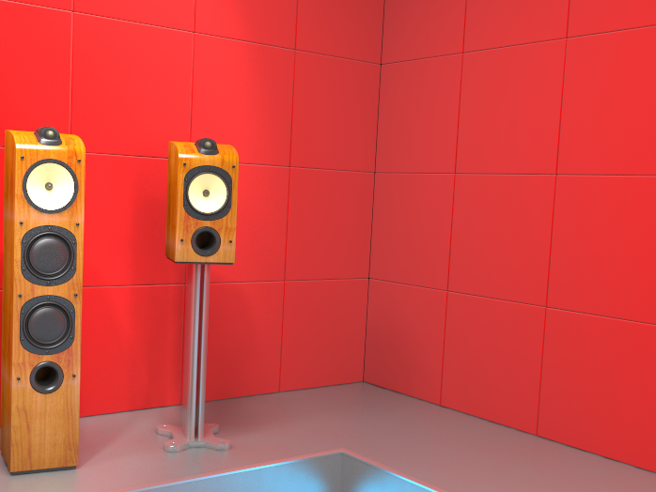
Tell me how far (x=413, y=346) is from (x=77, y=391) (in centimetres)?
169

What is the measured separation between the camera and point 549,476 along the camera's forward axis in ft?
9.06

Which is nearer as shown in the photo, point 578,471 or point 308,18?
point 578,471

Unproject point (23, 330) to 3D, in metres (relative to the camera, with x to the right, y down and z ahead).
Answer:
(-0.91, 0.25, 2.42)

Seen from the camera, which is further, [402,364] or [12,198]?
[402,364]

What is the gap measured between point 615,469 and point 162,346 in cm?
173

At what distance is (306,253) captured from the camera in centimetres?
373

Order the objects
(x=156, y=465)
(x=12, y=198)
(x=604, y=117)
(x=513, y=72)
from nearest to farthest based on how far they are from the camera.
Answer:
(x=12, y=198) → (x=156, y=465) → (x=604, y=117) → (x=513, y=72)

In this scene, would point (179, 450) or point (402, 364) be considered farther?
point (402, 364)

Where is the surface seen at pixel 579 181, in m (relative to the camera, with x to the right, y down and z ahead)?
(0.91, -0.23, 3.10)

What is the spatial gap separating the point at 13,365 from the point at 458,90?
2.12 meters

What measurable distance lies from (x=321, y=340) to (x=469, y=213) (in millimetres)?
895

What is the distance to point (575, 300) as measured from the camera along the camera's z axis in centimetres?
311

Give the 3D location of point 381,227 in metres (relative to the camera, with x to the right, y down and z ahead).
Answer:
(0.25, -0.08, 3.91)

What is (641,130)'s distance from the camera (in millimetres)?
2919

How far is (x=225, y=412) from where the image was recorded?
3299 mm

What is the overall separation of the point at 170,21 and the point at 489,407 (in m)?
1.99

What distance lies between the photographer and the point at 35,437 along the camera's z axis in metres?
2.46

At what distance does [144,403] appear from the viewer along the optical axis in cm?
327

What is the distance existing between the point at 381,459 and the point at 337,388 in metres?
1.03

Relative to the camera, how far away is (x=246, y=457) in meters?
2.75

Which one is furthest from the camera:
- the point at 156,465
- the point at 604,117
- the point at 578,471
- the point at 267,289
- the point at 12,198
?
the point at 267,289

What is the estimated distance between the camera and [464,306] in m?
3.52
